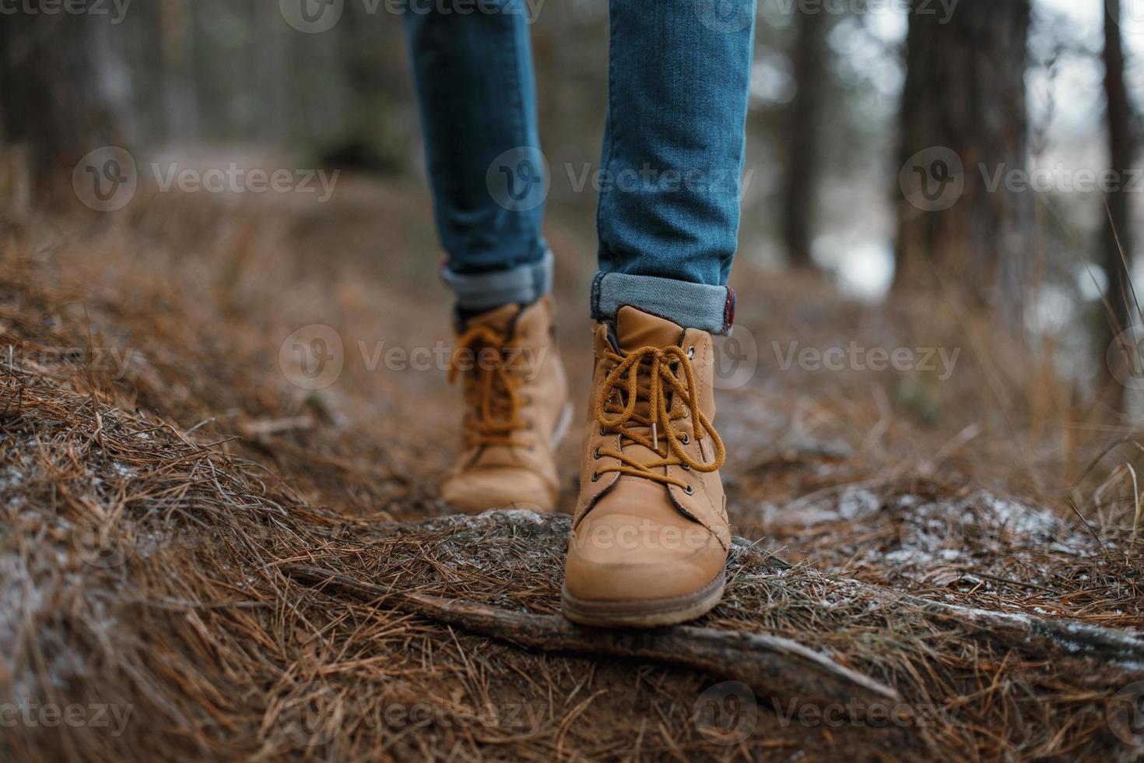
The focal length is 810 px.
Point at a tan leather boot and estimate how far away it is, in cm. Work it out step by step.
Location: (647, 480)
Edges: (640, 624), (657, 318)
Size in pixels = √((657 - 640)² + (624 - 318)²) = 306 px
Real size ≈ 21.1 cm
Distance = focal length × real size / size in pixels = 810 × 21.1 / 306 = 55.9 cm
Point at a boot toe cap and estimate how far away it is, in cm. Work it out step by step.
Location: (640, 558)
Edges: (566, 563), (725, 555)
Size in pixels = √((725 - 566)² + (563 - 555)²) = 159 px
Real size ≈ 9.8 cm
Distance = focal length × real size / size in pixels = 810 × 9.8 / 159 = 49.9 cm
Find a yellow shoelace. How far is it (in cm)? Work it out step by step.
Location: (656, 414)
Edges: (634, 350), (689, 492)
Size in pixels = √((689 - 634)² + (492 - 350)²) = 152 px
Real size ≈ 10.8 cm
Distance = focal length × real size / size in pixels = 810 × 10.8 / 152 = 57.6 cm
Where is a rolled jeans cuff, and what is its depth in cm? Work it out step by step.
Location: (664, 300)
Edges: (591, 290), (734, 311)
Size in pixels = √((734 - 591)² + (311 - 290)²) = 145 px
Real size ≈ 10.3 cm
Distance = focal length × real size / size in pixels = 810 × 10.3 / 145 = 57.5 cm
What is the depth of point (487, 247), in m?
0.785
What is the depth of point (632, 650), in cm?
49.2
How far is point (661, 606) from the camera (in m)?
0.483
